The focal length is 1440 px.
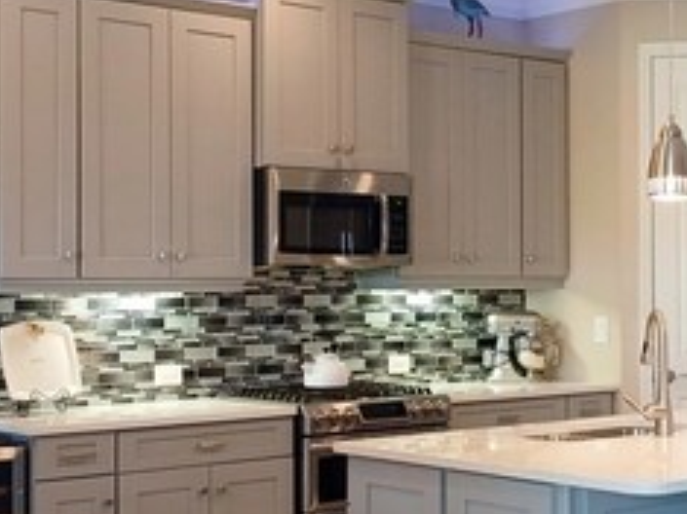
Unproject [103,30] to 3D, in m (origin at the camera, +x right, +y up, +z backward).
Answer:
(-0.82, 0.78, -5.04)

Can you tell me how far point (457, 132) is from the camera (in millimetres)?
6098

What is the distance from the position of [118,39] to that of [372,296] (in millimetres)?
1693

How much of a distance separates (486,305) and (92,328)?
2004 mm

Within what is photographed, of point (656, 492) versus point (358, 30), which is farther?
point (358, 30)

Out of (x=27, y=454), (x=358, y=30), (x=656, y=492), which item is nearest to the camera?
(x=656, y=492)

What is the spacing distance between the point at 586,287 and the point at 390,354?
94cm

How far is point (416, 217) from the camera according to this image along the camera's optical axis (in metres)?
5.97

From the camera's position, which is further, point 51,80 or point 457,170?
point 457,170

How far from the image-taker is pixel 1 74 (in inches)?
191

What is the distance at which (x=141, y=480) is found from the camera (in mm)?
4813

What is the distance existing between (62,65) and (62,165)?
34 cm

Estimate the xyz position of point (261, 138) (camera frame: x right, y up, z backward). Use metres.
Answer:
(-0.30, 0.44, -5.39)

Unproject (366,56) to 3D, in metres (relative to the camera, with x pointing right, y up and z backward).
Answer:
(0.09, 0.78, -5.65)

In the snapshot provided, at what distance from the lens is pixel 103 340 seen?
17.5 ft

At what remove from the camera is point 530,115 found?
6.34 metres

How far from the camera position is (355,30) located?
5609mm

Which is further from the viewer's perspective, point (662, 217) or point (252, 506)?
point (662, 217)

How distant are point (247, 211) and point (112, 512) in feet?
4.08

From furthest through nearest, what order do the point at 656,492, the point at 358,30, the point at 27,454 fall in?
1. the point at 358,30
2. the point at 27,454
3. the point at 656,492

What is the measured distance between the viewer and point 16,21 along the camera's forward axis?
191 inches

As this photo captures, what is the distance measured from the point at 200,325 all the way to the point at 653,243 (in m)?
1.99

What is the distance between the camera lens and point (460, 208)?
6.11 meters
